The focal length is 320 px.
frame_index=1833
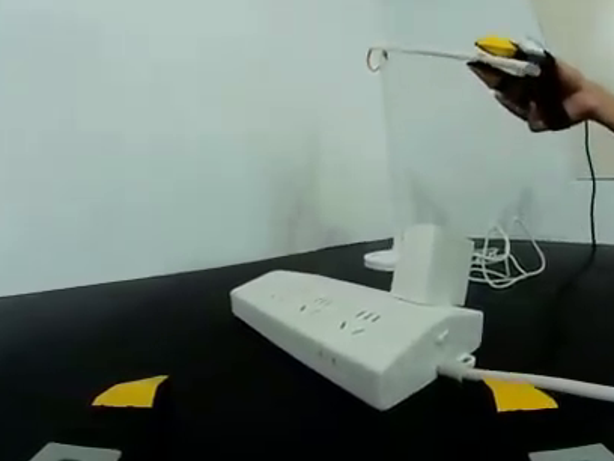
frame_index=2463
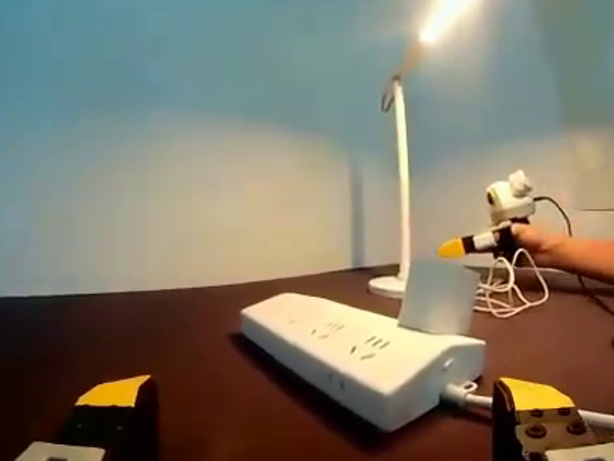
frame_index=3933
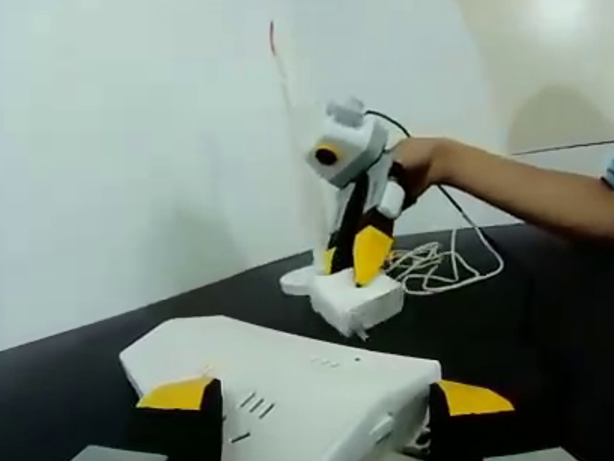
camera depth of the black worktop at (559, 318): 6.5 inches
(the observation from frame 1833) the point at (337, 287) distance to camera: 10.1 inches
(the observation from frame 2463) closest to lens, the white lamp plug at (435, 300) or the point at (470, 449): The point at (470, 449)
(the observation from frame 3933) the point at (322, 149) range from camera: 12.6 inches
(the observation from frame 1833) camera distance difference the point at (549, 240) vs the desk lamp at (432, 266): 15.4 inches
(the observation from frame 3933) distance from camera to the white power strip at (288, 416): 4.0 inches
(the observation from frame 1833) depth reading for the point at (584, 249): 17.5 inches
